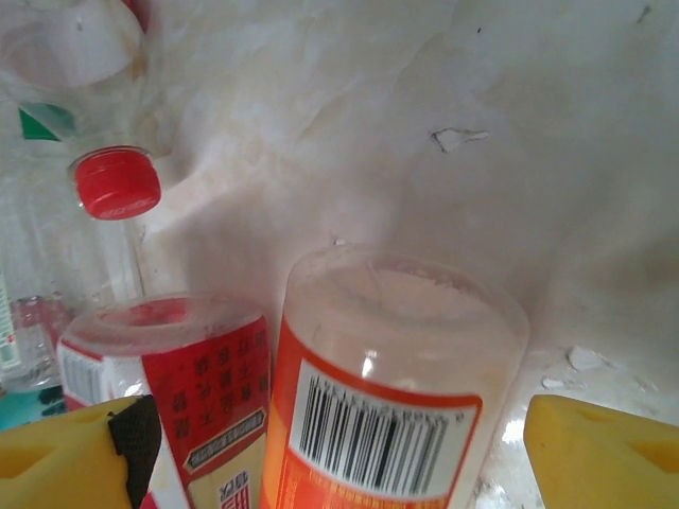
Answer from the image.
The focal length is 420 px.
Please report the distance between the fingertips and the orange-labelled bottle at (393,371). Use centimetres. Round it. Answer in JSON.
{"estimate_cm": 2}
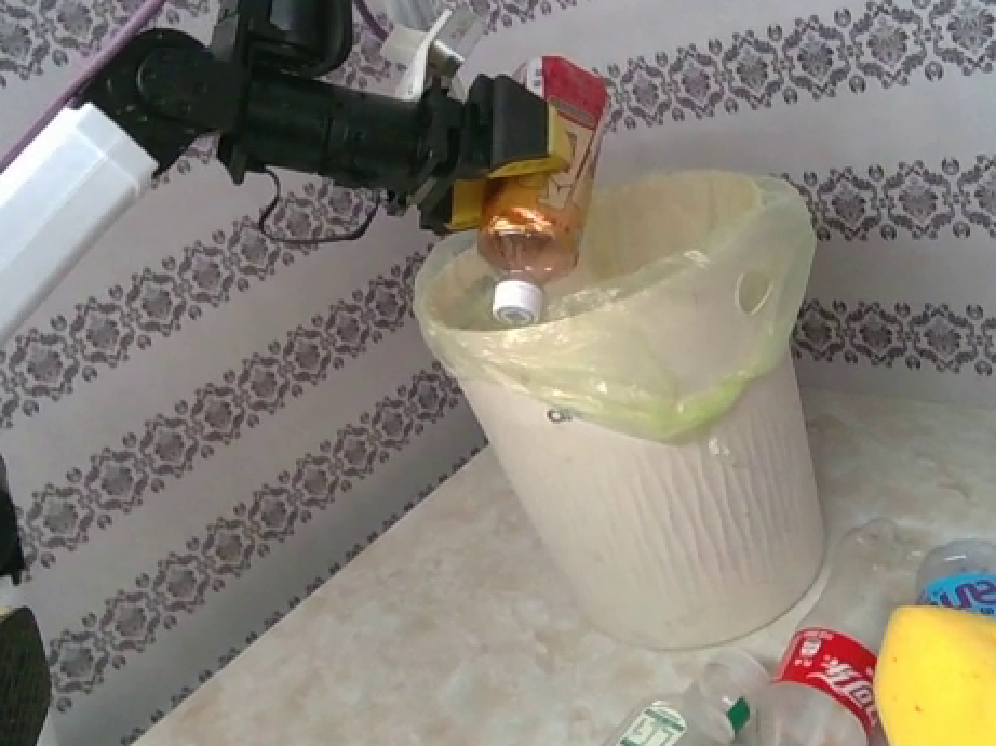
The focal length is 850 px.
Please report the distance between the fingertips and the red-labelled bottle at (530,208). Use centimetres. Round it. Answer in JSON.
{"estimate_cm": 43}
